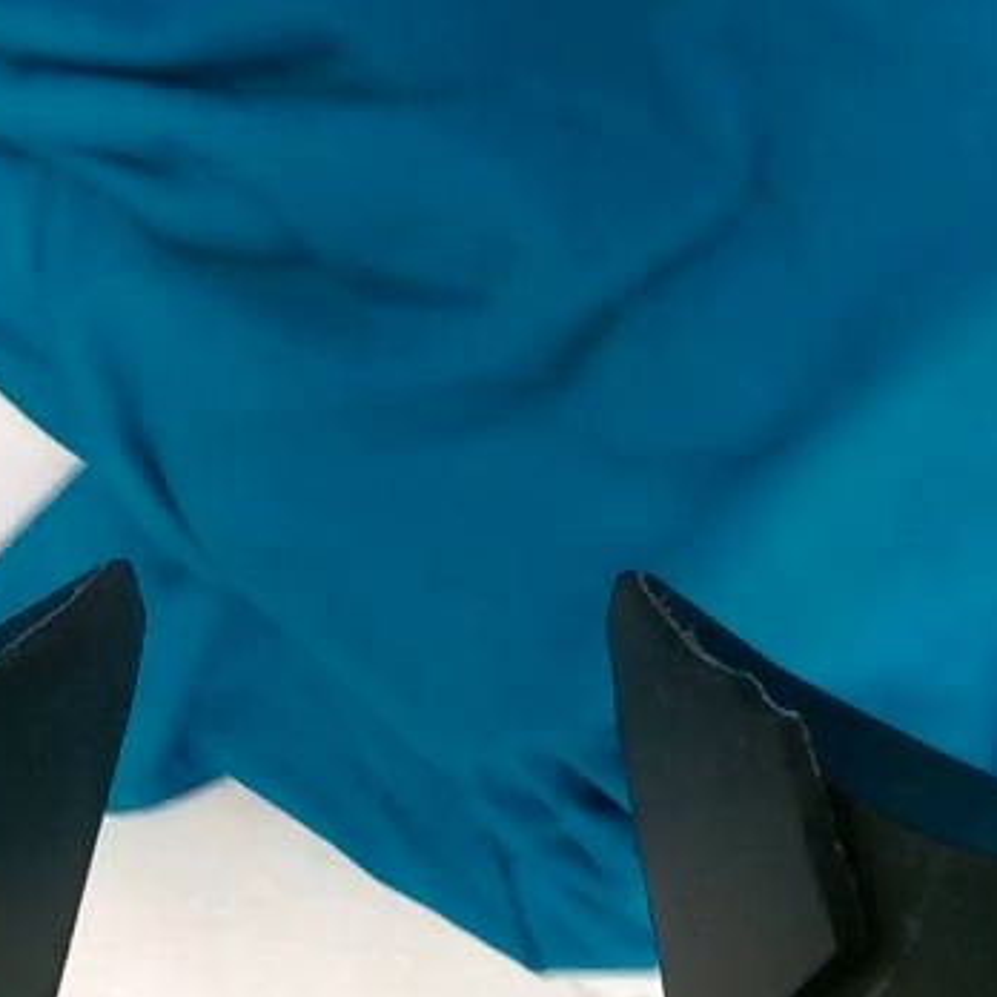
**The teal cloth at (448, 199): left or right of the hand?**
right

**Looking down the gripper's axis, how far ahead of the tips is the teal cloth at (448, 199) (inches)? No need to be exact.**
about 3 in

